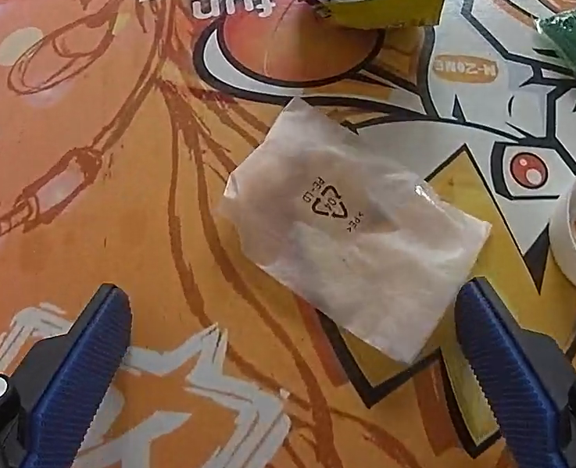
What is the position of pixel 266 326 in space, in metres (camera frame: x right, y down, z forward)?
(-0.006, 0.024, 0.123)

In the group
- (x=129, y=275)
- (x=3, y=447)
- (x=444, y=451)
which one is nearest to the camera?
(x=3, y=447)

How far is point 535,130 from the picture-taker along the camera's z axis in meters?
0.140

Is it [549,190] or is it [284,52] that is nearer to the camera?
[549,190]

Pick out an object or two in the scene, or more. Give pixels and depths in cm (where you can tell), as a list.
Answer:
- orange folding table [155,131]: 14.6 cm
- clear plastic bag [350,225]

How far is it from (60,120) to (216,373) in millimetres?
100

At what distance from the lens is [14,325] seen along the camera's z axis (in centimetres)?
12.5

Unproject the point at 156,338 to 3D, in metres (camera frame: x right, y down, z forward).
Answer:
(-0.035, 0.029, 0.123)

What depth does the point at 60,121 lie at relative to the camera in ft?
0.491

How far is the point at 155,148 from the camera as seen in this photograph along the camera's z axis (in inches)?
5.66

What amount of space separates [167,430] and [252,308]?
1.57 inches

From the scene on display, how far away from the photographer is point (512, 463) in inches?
4.19

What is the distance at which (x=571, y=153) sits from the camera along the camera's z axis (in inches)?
5.38

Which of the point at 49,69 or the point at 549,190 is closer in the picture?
the point at 549,190

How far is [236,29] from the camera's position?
0.160m

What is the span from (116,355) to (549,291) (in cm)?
11.7

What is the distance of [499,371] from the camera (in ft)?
0.304

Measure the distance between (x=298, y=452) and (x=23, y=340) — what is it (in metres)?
0.083
